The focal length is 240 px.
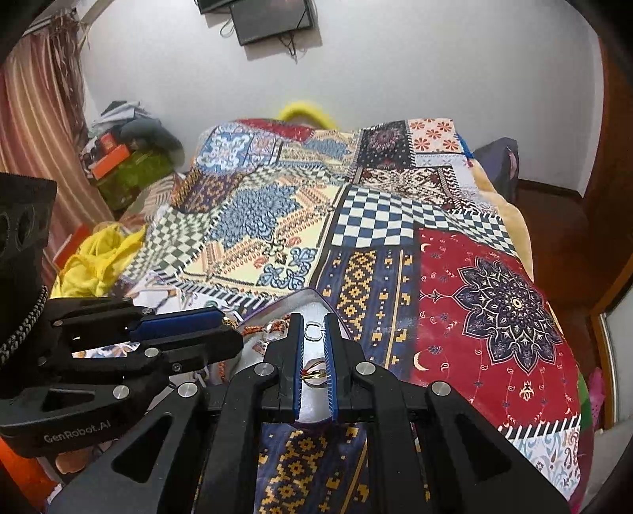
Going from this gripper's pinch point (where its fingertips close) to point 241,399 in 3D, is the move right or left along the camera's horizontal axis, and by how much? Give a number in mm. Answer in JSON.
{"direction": "left", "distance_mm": 21}

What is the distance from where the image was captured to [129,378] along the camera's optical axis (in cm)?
7.0

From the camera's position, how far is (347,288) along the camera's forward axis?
20.5cm

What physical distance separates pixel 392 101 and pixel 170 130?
1.441 meters

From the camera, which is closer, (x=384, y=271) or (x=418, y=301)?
(x=418, y=301)

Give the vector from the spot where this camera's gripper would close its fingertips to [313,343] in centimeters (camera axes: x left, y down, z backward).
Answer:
(-0.2, 1.6, -2.2)

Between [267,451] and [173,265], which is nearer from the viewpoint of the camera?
[267,451]

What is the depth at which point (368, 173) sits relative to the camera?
49.0cm

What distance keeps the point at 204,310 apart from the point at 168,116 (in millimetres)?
1755

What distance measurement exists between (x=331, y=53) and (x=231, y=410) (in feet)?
4.489

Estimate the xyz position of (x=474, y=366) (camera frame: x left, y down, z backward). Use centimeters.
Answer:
(-11.0, 6.9, -12.3)

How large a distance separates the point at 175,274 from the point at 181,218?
23.2 centimetres

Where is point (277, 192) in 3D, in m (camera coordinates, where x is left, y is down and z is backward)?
(0.043, -0.095, -0.326)

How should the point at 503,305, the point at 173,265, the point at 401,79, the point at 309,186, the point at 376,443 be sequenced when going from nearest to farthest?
the point at 376,443, the point at 503,305, the point at 173,265, the point at 309,186, the point at 401,79

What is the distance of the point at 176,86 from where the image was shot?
108.0cm

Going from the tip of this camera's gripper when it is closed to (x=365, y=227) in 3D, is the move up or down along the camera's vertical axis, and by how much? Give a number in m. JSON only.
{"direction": "up", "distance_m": 0.074}

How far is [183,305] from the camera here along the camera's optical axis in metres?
0.238

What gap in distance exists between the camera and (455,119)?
3.202ft

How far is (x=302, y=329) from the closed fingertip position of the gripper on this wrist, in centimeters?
1.8

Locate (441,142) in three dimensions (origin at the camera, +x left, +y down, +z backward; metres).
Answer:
(-0.323, -0.290, -0.478)

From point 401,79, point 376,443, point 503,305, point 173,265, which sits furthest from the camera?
point 401,79

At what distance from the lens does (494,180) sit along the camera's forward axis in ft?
2.918

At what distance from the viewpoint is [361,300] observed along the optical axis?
193 mm

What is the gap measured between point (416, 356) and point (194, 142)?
1751 mm

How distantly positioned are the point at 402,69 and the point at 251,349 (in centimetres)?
133.7

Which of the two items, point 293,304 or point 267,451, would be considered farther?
point 293,304

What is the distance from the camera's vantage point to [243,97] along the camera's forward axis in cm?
113.9
